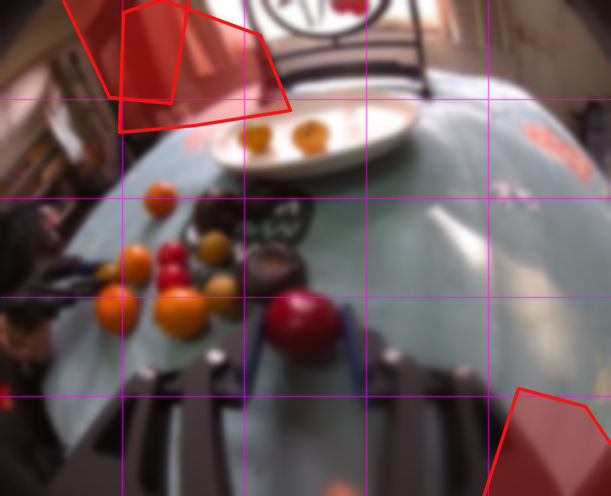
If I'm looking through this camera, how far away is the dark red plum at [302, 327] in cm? 9.9
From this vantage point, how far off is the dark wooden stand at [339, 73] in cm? 41.0
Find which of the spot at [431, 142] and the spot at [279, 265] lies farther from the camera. spot at [431, 142]
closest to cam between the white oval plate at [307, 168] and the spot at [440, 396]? spot at [440, 396]
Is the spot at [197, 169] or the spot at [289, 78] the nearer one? spot at [197, 169]
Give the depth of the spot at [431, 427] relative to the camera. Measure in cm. 7.8
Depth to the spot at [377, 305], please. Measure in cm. 13.1
